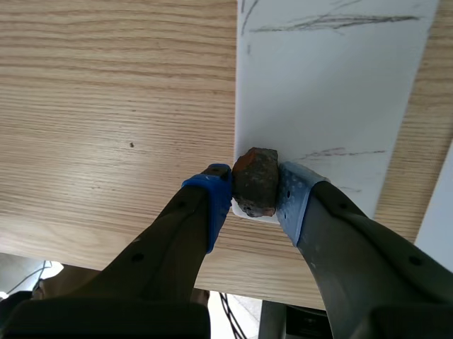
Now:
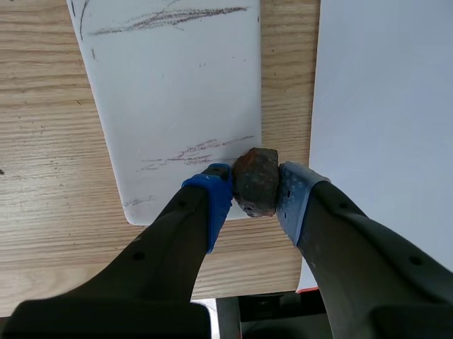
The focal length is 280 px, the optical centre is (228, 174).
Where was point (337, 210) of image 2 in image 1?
on the gripper
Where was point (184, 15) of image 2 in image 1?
[348, 20]
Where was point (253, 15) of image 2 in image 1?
[423, 25]
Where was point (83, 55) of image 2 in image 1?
[239, 49]
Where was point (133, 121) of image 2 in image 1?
[267, 118]
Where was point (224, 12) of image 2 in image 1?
[392, 20]
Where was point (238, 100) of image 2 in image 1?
[380, 112]
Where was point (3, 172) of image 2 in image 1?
[132, 145]
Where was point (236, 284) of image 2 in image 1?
[314, 296]
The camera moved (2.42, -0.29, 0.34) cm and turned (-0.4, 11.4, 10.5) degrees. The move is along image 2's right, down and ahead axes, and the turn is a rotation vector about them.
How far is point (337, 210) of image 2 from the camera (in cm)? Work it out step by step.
Match in image 1: it moves with the camera, so can't triangulate
Estimated depth ~ 9.3 cm
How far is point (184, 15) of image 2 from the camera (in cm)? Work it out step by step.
Match in image 1: (348, 20)
Lens distortion: small
With the camera's turn undone = (348, 20) rotated by (0.4, -11.4, -10.5) degrees = (259, 12)
Shift in x = 259 - 184 = 75 px
Pixels from centre = 259 - 228 = 31 px
Depth = (focal length * move right - pixels from centre * move ahead) / shift = (280 * 2.42 - 31 * 0.34) / 75 = (677.6 - 10.54) / 75 = 667.06 / 75 = 8.9 cm
